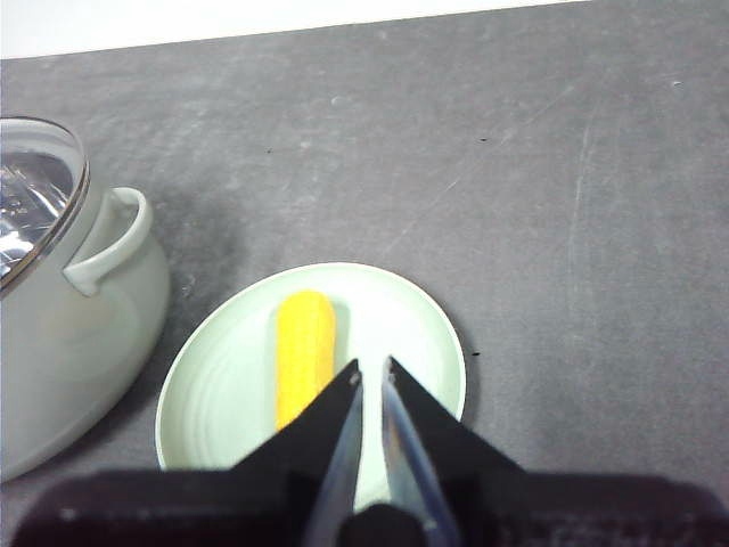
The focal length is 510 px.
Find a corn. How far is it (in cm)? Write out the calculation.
Position in the image: (304, 353)
Edge pixels: (276, 360), (334, 360)
Span in pixels = 334 - 276 = 58 px
True span ~ 3.9 cm
Depth = focal length * true span / span in pixels = 510 * 3.9 / 58 = 34.3 cm
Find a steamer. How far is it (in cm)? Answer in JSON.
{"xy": [68, 331], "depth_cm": 30.2}
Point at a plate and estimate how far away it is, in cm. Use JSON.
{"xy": [216, 388], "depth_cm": 36.3}
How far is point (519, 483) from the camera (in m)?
0.06
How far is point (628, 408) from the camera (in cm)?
31.3
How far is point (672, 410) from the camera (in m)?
0.31
